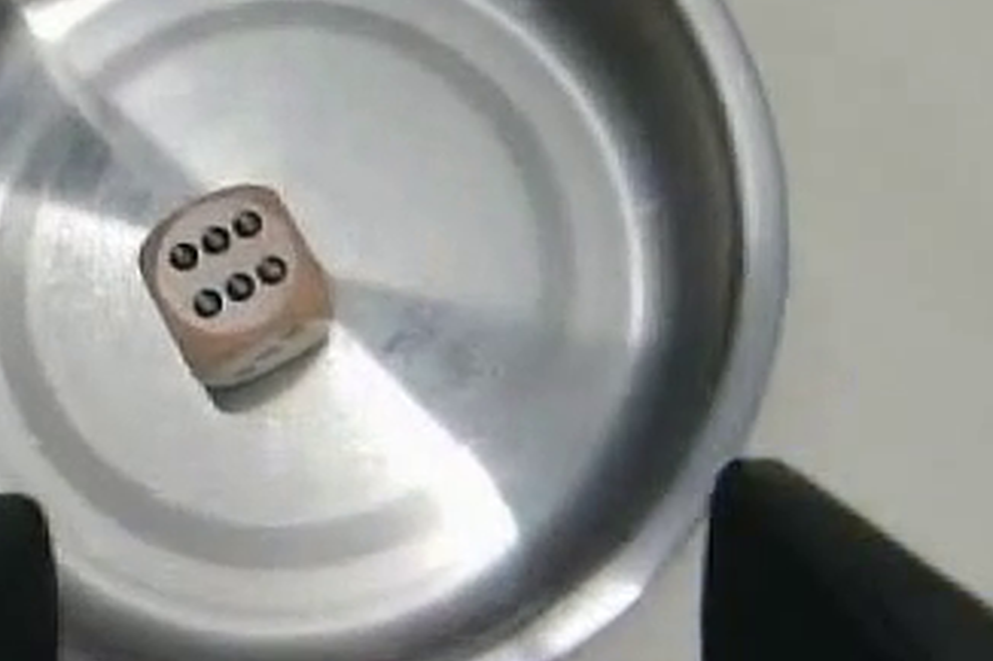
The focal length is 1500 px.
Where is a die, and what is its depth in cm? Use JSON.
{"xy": [239, 284], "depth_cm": 26.2}
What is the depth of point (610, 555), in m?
0.241
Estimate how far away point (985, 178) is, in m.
0.299
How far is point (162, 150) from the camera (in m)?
0.306
